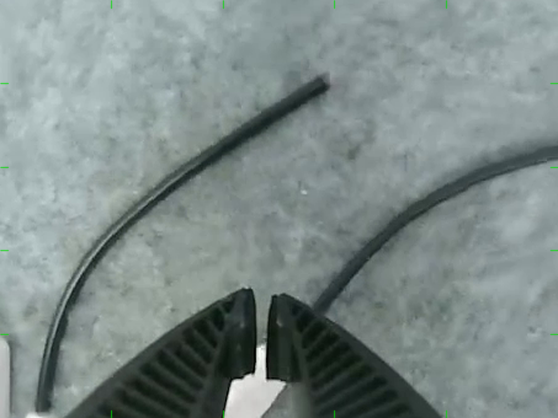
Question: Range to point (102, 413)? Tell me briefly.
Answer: The distance between the lens and point (102, 413) is 0.089m.

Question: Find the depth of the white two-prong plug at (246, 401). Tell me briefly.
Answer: The distance from the camera to the white two-prong plug at (246, 401) is 0.151m.

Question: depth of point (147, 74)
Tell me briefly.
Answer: Point (147, 74) has a depth from the camera of 0.157m.

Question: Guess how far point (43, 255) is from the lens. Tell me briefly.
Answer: Point (43, 255) is at a depth of 0.167m.

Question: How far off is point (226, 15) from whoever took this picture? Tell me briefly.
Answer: Point (226, 15) appears at a camera distance of 0.152m.

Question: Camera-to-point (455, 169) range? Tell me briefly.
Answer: The depth of point (455, 169) is 0.142m.

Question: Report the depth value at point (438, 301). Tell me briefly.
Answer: The camera is separated from point (438, 301) by 0.144m.

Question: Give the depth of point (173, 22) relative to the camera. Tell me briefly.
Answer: From the lens, point (173, 22) is about 0.155m away.

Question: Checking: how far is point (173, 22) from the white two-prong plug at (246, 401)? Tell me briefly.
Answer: Taking depth into account, point (173, 22) and the white two-prong plug at (246, 401) are 0.105m apart.

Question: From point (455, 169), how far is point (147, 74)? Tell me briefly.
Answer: The estimated distance from point (147, 74) to point (455, 169) is 0.087m.

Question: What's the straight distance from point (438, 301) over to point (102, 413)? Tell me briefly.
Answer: The direct distance between point (438, 301) and point (102, 413) works out to 0.089m.

